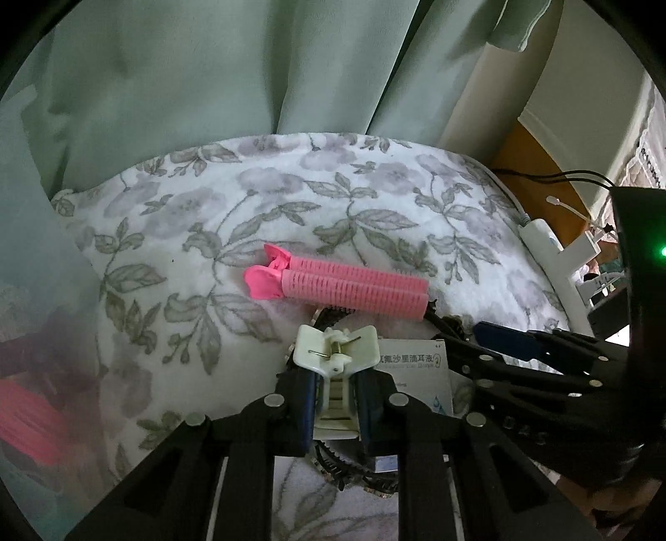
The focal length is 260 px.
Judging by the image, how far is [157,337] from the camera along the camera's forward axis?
0.14 metres

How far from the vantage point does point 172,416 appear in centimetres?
11.3

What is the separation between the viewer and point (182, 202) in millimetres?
195

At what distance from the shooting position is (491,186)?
11.77 inches

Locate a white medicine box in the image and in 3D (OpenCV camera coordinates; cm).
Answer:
(412, 362), at (4.1, 3.9, 12.1)

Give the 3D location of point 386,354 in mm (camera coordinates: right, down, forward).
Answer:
(28, 35, 127)

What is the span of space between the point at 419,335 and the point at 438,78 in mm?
283

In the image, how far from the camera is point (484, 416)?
63 millimetres

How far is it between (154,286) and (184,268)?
0.03 meters

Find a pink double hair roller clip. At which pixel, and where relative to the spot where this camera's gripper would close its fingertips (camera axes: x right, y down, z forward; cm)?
(341, 285), offset (0.6, -3.5, 0.8)

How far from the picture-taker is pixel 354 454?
0.392 feet

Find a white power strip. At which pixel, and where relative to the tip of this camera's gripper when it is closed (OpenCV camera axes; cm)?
[541, 239], offset (24.4, -8.8, 8.8)

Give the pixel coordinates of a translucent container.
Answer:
(38, 375)

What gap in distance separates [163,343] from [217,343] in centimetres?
3.9

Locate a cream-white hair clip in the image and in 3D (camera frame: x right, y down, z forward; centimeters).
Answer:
[335,354], at (0.2, 2.8, 10.4)

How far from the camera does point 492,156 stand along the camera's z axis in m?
0.31

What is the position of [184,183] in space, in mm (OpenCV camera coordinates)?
(-145, -101, 208)

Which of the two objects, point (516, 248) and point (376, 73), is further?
point (516, 248)

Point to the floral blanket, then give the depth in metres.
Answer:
[291,200], 0.211 metres

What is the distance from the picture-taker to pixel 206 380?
129 mm

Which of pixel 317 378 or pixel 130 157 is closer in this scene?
pixel 317 378

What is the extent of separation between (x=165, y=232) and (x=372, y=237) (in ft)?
0.56
